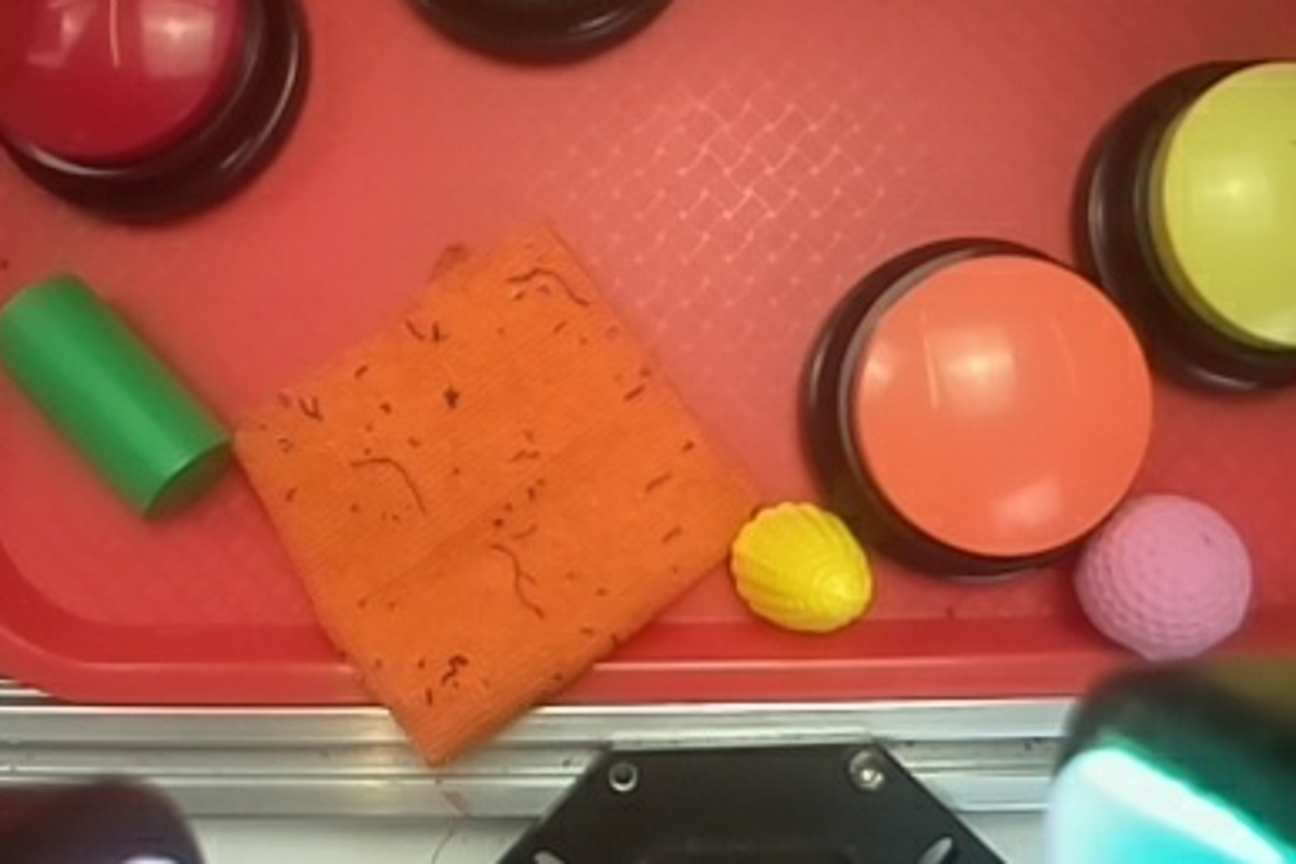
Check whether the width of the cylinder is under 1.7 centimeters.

No.

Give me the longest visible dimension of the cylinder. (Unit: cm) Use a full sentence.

The overall length of the cylinder works out to 6.4 centimeters.

